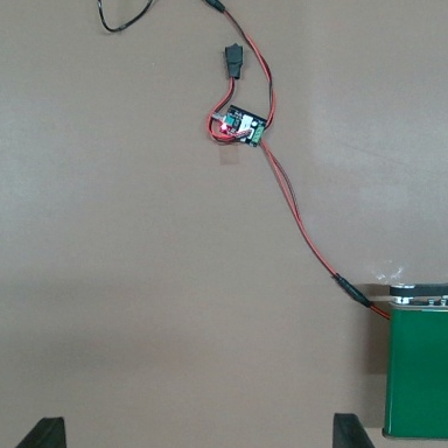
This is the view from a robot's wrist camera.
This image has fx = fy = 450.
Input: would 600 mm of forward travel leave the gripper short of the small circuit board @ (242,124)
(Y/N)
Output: N
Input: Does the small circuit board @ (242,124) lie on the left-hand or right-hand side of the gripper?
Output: right
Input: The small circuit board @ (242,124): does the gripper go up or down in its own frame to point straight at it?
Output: up
